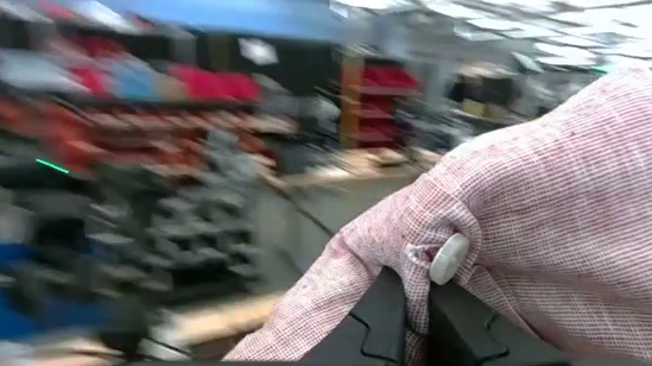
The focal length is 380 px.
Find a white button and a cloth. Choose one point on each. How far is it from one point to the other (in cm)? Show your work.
White button: pixel (454, 251), depth: about 9.0 cm
Cloth: pixel (586, 195), depth: about 10.0 cm
Offset across the image: about 3.9 cm
Depth offset = 10.0 - 9.0 = 1.0 cm
Total distance = sqrt(offset across the image^2 + depth offset^2) = sqrt(3.9^2 + 1.0^2) = 4.0 cm
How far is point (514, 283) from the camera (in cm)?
10.9
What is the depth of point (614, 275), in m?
0.101
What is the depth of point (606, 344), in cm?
10.5
